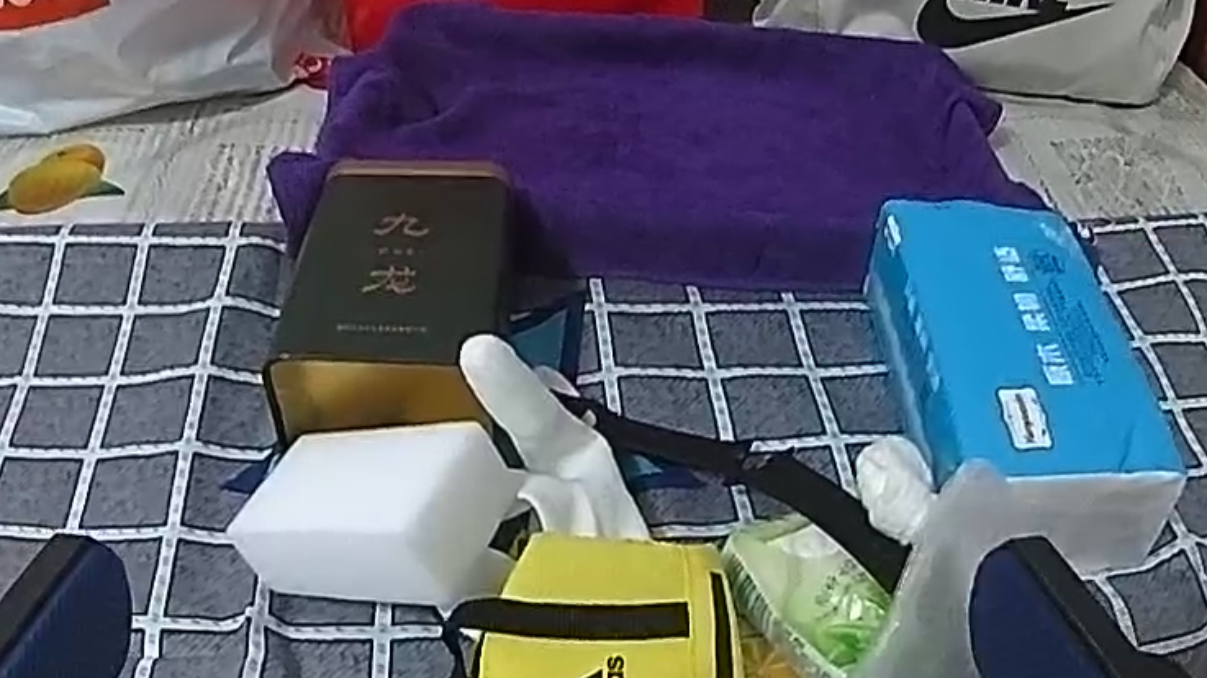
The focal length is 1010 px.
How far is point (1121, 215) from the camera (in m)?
0.485
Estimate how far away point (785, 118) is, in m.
0.564
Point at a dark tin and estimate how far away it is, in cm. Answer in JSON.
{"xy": [392, 300], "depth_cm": 34.9}
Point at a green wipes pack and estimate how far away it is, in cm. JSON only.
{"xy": [809, 595], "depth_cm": 29.2}
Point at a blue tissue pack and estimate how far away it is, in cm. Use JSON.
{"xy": [1014, 362], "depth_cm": 33.1}
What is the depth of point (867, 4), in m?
0.590
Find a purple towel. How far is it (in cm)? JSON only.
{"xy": [667, 135], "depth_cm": 55.1}
